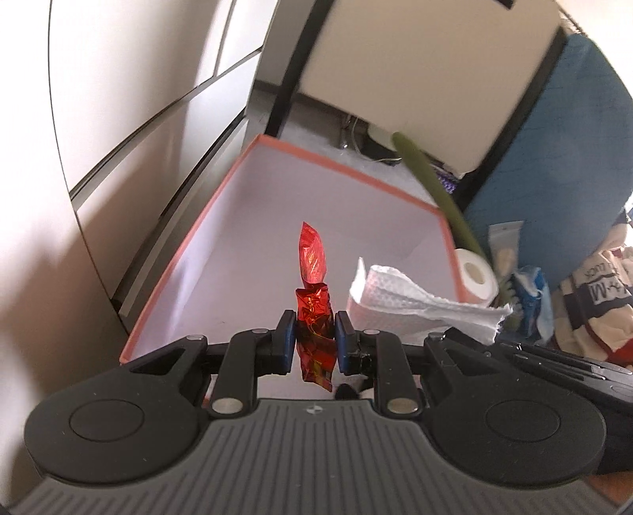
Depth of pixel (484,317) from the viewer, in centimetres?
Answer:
~16.0 cm
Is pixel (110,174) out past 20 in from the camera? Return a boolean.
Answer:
false
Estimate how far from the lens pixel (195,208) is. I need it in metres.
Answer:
~0.621 m
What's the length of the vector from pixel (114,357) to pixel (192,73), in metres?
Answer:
~0.486 m
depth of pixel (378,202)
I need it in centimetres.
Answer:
~43.8 cm
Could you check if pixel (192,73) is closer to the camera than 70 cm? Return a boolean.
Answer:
true
